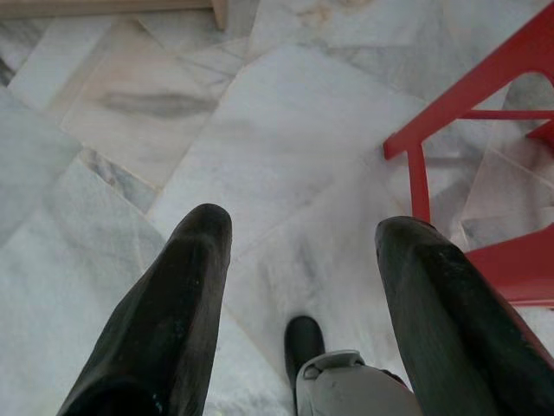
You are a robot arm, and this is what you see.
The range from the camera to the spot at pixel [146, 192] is 70.3 cm.
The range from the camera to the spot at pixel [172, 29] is 78.7 cm.
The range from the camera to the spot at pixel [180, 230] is 8.5 cm.
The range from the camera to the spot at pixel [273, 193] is 69.8 cm.
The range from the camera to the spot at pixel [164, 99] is 74.8 cm.
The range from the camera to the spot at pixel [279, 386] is 62.4 cm.
